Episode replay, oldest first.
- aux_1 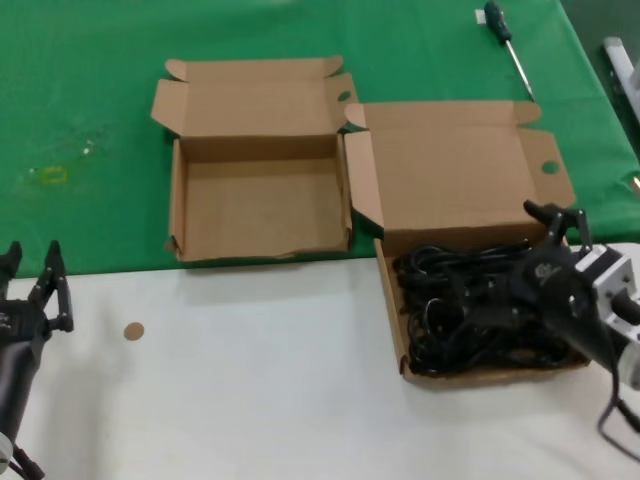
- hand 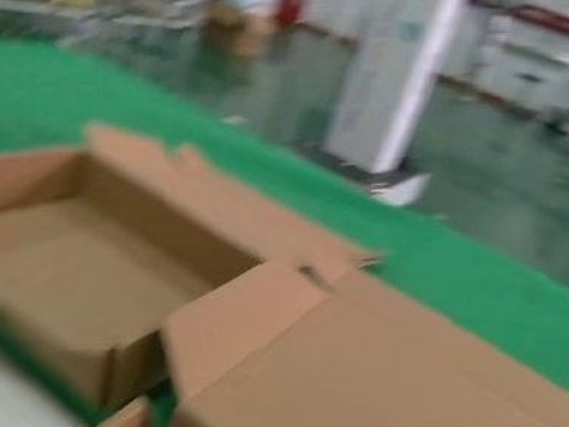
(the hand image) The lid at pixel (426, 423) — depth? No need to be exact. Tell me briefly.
The lid at pixel (426, 423) sits about 36 centimetres away.
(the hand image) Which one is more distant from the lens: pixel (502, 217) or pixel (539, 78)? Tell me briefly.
That would be pixel (539, 78).
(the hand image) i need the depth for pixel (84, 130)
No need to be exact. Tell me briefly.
It's about 75 centimetres away.
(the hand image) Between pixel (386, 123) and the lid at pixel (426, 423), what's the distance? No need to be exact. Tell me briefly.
Just about 234 centimetres.
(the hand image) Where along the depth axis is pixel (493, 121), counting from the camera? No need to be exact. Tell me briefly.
Roughly 564 centimetres from the viewpoint.
